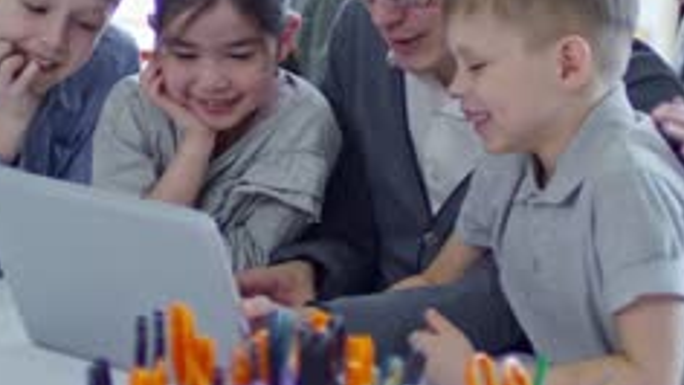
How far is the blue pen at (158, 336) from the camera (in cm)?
129.2
